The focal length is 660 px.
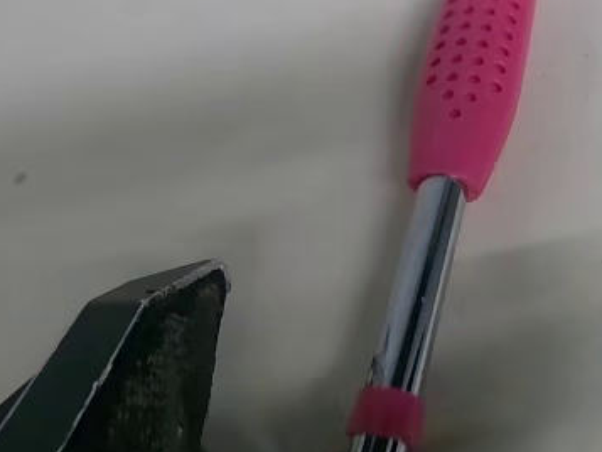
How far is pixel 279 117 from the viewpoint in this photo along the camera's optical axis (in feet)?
0.500

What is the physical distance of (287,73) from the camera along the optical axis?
15.8 cm

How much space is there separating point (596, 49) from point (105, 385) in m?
0.134

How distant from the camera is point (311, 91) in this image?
155mm

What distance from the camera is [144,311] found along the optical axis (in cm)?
7.3

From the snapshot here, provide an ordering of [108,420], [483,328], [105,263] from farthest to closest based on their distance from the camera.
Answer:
1. [105,263]
2. [483,328]
3. [108,420]

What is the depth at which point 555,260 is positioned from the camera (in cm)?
12.3

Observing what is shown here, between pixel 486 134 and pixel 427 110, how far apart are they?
14mm

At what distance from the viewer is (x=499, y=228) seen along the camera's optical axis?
12.9cm

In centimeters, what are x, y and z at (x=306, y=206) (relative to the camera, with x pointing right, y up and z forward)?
(0.1, 0.4, 13.9)

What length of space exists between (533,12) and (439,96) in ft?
0.127

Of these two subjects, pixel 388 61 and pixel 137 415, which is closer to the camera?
pixel 137 415

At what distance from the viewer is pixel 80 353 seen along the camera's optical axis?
0.068 metres

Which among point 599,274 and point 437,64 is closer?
point 599,274

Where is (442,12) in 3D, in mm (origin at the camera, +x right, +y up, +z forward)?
(33, 49, 150)

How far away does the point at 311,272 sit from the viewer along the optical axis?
13.1cm

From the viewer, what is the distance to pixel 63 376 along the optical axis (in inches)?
2.57

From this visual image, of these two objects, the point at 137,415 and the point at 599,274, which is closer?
the point at 137,415

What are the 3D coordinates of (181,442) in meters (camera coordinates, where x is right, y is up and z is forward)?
(-0.015, -0.027, 0.083)

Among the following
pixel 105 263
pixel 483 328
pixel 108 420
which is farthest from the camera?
pixel 105 263

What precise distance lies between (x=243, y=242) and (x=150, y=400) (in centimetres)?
6.6

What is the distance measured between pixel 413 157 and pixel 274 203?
0.101 ft
